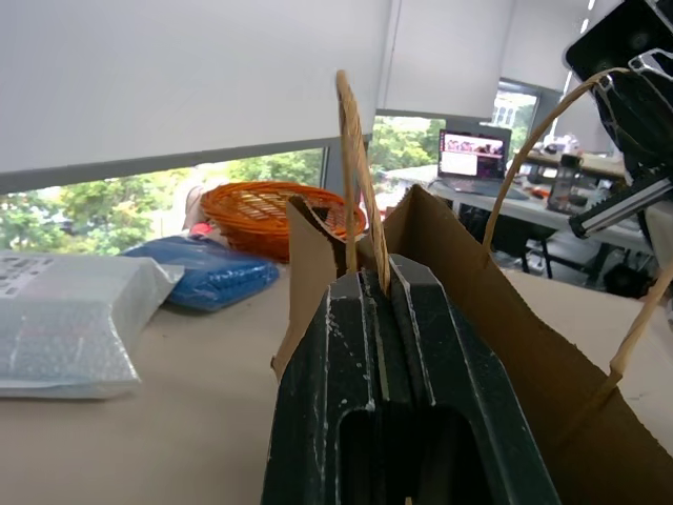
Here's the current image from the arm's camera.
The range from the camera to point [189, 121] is 31 inches.
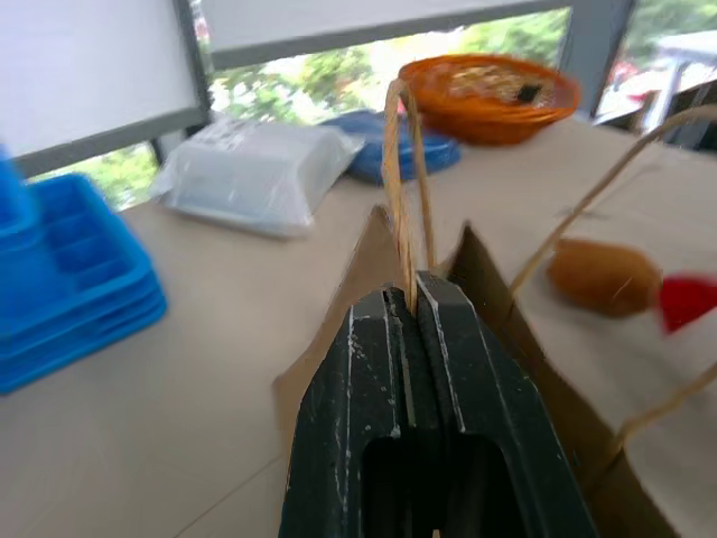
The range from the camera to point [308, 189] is 19 inches.
